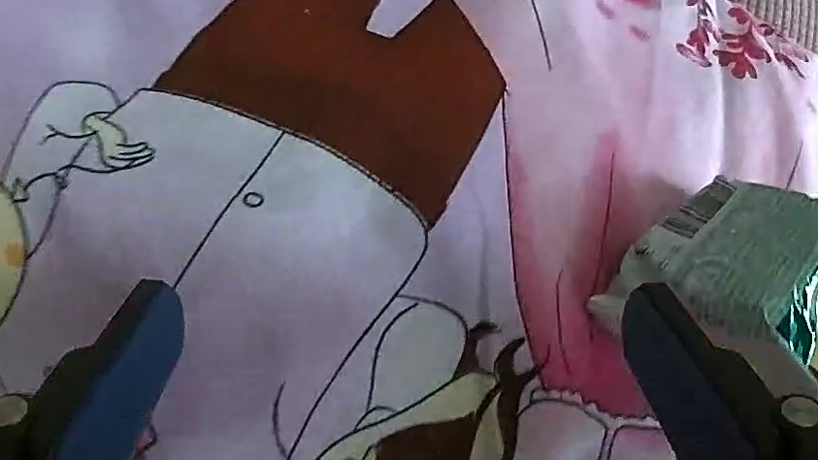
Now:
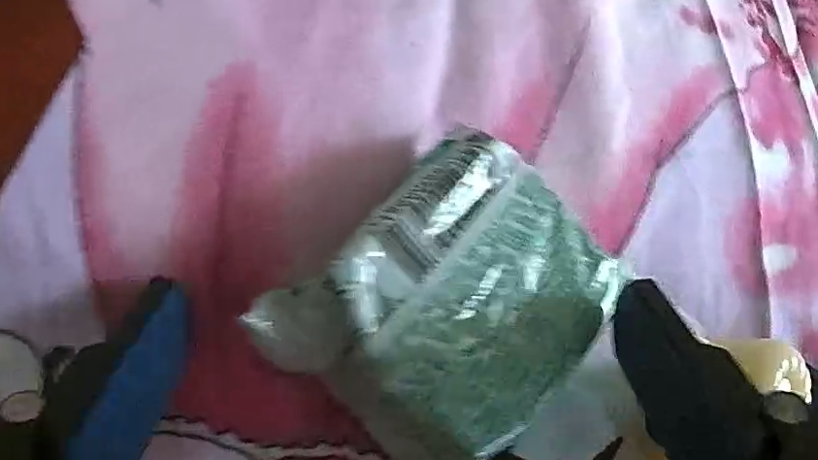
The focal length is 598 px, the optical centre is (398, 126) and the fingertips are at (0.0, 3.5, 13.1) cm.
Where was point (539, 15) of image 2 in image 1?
[772, 134]
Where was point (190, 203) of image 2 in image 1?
[586, 227]
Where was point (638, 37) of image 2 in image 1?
out of view
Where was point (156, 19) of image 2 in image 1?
[554, 81]
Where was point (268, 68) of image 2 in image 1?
[628, 138]
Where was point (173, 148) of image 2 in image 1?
[575, 184]
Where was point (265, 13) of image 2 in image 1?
[622, 96]
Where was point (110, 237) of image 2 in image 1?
[531, 243]
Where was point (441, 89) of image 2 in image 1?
[719, 177]
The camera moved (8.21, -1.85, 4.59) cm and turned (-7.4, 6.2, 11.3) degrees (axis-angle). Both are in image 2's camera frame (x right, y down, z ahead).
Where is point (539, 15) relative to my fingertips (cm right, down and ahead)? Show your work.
Same point in image 1: (772, 134)
Lens distortion: too large to triangulate
Depth by eye ≈ 17.7 cm
Right of the camera ≈ 4.3 cm
Down from the camera ≈ -3.4 cm
From the fingertips = (right, down, depth) - fingertips = (4.3, -3.4, 17.7) - (0.0, 3.5, 13.1) = (4.3, -6.9, 4.6) cm
Would the fingertips close on that exact spot? no
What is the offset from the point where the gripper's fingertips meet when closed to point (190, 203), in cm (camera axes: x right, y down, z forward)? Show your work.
Same point in image 1: (586, 227)
Lens distortion: small
With the camera's turn undone = (586, 227) rotated by (7.4, -6.2, -11.3) degrees = (524, 117)
Disparity in x = 524 - 190 = 334 px
Pixels from centre = 524 - 398 = 126 px
Depth = (focal length · move right - pixels from centre · move ahead) / disparity = (598 · 8.21 - 126 · 4.59) / 334 = (4909.58 - 578.34) / 334 = 4331.24 / 334 = 13.0 cm
Right of the camera ≈ -4.7 cm
Down from the camera ≈ 1.8 cm
From the fingertips = (right, down, depth) - fingertips = (-4.7, 1.8, 13.0) - (0.0, 3.5, 13.1) = (-4.7, -1.7, -0.1) cm
Would the fingertips close on that exact spot? maybe
